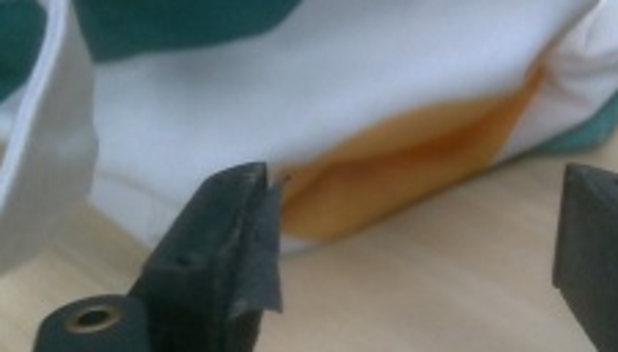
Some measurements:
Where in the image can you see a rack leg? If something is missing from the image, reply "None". None
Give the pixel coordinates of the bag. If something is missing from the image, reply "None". (355, 42)
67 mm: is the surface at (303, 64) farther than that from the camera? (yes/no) Yes.
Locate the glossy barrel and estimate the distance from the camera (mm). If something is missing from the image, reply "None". None
